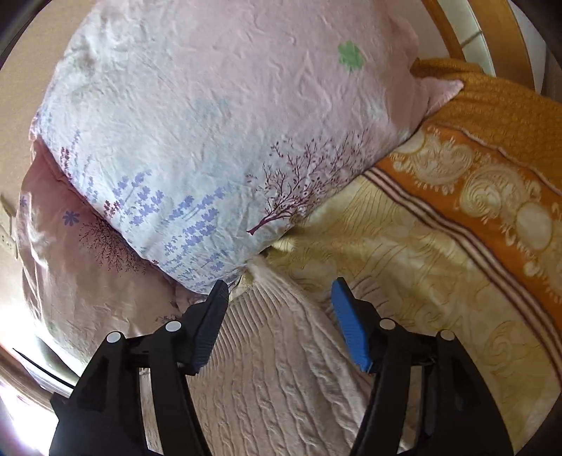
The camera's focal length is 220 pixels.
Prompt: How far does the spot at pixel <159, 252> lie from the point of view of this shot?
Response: 0.217 m

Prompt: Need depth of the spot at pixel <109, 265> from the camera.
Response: 0.211 m

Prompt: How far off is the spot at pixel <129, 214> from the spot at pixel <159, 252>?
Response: 0.059 m

